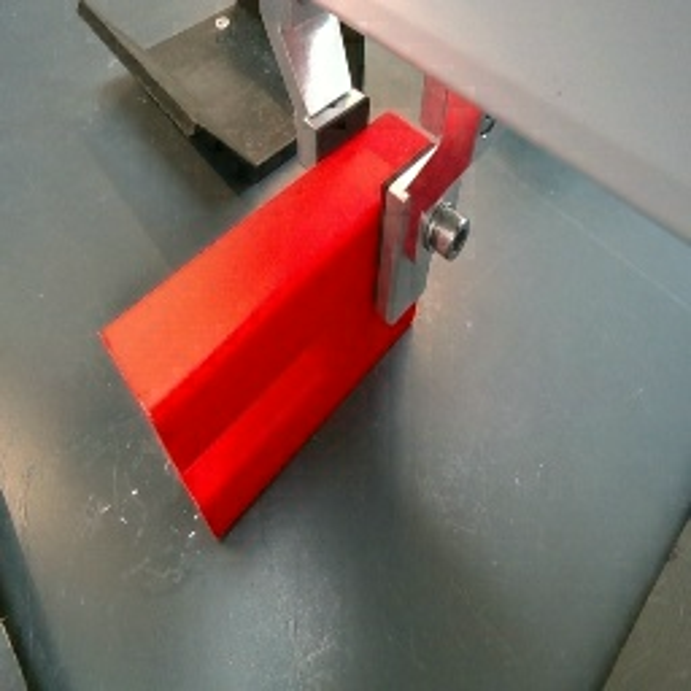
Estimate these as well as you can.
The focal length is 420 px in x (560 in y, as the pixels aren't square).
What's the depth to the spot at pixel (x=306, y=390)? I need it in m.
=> About 0.135 m.
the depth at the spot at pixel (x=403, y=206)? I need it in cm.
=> About 11.4 cm.
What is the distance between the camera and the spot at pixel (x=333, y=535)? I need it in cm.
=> About 14.1 cm.
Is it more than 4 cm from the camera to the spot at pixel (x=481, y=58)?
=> Yes.
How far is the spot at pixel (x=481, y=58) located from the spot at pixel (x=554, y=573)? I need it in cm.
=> About 12.2 cm.
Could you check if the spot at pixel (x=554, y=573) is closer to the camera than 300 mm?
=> Yes.
